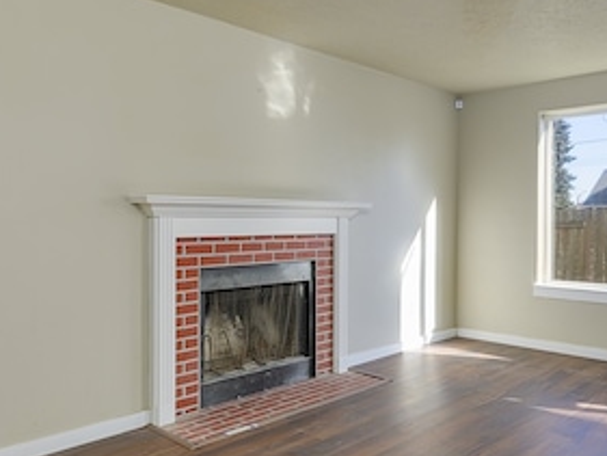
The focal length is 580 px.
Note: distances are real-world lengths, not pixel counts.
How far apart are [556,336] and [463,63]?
240cm

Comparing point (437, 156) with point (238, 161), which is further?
point (437, 156)

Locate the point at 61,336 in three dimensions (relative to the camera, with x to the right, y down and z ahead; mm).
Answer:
(-1186, 525, 2880)

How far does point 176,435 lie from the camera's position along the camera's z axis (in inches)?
120

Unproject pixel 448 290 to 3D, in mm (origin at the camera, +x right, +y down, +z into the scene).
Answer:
(1358, 578, 5463)

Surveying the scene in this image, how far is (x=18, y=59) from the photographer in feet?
8.84

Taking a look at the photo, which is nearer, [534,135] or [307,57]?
[307,57]

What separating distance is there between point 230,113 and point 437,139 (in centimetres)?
234

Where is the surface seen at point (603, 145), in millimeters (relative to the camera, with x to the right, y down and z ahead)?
(2469, -682, 4754)

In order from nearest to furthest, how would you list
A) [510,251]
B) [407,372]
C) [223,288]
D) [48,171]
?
[48,171], [223,288], [407,372], [510,251]

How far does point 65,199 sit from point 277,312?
1.63m

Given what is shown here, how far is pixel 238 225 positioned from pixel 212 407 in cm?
108

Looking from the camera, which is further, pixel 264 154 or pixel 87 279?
pixel 264 154

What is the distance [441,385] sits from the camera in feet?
13.0

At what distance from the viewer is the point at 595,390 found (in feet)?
12.8

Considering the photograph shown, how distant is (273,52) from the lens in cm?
386

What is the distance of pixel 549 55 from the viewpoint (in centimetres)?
408

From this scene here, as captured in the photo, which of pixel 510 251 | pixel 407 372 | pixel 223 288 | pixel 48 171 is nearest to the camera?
pixel 48 171

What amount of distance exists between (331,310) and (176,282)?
1.36 metres

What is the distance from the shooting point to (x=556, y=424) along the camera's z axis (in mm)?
3261

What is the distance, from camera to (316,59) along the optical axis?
4.16 meters

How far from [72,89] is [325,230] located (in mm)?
1952

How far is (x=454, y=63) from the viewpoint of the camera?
4.36m
